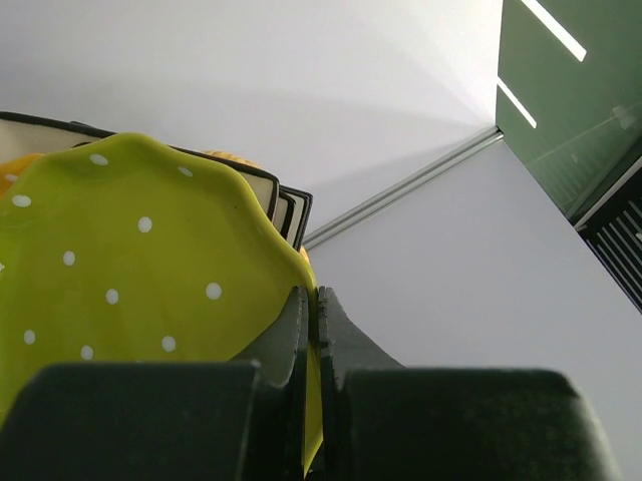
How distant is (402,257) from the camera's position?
0.93 meters

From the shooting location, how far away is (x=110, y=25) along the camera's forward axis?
1.257 feet

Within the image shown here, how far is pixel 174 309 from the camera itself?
0.17 metres

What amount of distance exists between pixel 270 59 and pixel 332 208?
0.47 meters

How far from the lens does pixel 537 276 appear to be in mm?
825

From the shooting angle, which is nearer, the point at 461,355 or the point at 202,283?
the point at 202,283

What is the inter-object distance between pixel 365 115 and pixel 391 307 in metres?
0.44

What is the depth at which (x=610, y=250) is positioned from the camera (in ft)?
9.91

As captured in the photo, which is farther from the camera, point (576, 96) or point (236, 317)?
point (576, 96)

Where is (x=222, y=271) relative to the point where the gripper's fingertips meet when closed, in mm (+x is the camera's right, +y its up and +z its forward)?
(-40, 8, 15)

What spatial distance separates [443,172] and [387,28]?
1.541 ft

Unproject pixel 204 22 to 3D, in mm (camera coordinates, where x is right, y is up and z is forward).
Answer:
(-129, 242, 422)

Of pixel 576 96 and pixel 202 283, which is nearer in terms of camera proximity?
pixel 202 283

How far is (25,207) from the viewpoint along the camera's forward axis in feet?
0.56

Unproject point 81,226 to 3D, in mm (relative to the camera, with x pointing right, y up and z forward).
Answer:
(-109, 8, 176)

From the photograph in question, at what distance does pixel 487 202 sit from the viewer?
896 mm

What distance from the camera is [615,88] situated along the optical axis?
4.489ft

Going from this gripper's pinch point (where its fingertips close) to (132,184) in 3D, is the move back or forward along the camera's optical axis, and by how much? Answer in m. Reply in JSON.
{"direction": "forward", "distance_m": 0.025}

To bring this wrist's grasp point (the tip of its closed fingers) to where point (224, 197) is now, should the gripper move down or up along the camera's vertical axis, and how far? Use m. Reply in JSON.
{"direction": "up", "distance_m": 0.039}

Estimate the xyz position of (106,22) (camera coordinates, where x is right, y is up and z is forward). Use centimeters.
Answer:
(-21.2, 21.8, 38.0)

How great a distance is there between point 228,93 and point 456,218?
23.81 inches

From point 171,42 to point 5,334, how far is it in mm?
364

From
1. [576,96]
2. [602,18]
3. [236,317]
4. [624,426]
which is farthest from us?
[576,96]

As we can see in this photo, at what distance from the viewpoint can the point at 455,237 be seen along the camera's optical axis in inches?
35.45

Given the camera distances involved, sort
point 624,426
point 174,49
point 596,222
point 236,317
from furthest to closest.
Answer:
point 596,222, point 624,426, point 174,49, point 236,317

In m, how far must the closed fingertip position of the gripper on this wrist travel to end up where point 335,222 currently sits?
0.84

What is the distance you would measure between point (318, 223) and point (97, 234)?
80.1 cm
